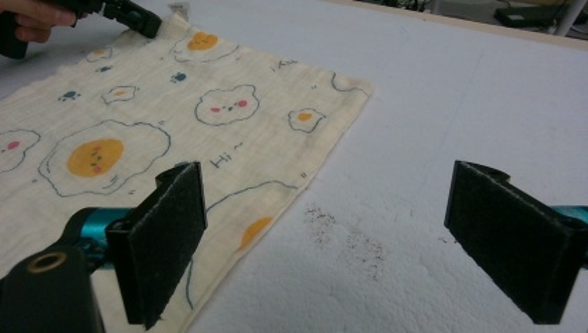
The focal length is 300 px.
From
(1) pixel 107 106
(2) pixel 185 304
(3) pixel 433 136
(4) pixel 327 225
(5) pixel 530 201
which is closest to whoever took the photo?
(5) pixel 530 201

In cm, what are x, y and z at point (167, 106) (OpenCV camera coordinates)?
(-10.4, -4.9, 24.8)

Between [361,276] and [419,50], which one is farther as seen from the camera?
[419,50]

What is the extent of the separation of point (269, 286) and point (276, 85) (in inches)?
6.83

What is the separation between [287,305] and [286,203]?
5.7cm

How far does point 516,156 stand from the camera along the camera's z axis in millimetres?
192

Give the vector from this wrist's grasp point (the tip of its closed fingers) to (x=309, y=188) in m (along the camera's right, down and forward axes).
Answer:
(0.001, 0.007, 0.071)

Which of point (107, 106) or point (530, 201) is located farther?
point (107, 106)

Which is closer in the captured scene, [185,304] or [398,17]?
[185,304]

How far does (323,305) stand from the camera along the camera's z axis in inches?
5.37

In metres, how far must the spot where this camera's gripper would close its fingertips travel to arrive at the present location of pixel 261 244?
0.063

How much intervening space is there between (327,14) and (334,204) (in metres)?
0.278

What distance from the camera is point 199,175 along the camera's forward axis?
102 millimetres

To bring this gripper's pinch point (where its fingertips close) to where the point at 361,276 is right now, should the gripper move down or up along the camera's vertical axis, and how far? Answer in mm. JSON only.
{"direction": "down", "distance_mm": 47}

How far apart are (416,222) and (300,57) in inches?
7.73

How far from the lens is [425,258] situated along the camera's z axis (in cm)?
14.9

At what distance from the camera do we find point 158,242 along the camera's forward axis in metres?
0.073

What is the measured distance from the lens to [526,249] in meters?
0.068

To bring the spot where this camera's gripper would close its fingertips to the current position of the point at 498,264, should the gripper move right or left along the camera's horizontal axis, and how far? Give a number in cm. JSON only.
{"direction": "right", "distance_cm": 4.4}

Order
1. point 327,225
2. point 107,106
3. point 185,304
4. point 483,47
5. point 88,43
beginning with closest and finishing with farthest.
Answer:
point 185,304, point 327,225, point 107,106, point 483,47, point 88,43

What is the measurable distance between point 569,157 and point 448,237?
0.109 m

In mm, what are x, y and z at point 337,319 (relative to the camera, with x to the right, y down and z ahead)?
(19, 68, 132)

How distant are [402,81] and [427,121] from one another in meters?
0.054

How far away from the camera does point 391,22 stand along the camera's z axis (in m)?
0.336

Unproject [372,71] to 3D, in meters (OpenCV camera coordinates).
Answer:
(0.070, -0.084, 0.269)

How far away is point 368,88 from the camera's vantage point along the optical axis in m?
0.251

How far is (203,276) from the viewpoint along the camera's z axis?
148 mm
